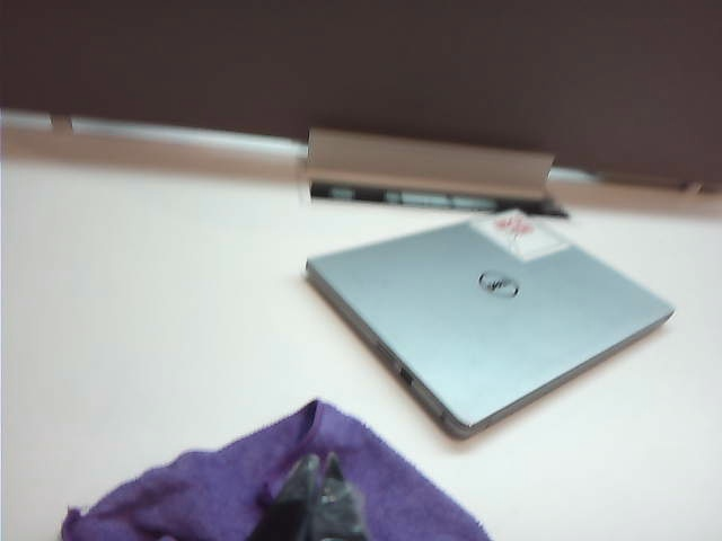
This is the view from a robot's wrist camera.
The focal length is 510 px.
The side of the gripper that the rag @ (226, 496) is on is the left.
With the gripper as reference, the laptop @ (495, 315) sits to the right.
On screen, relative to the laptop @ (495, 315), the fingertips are lower.
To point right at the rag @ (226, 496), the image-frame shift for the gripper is down.
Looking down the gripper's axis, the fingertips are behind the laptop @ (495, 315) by 33.5 cm.
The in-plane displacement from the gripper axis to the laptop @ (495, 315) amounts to 12.3 cm right and 18.7 cm down.
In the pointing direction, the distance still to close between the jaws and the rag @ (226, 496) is 12.9 cm.
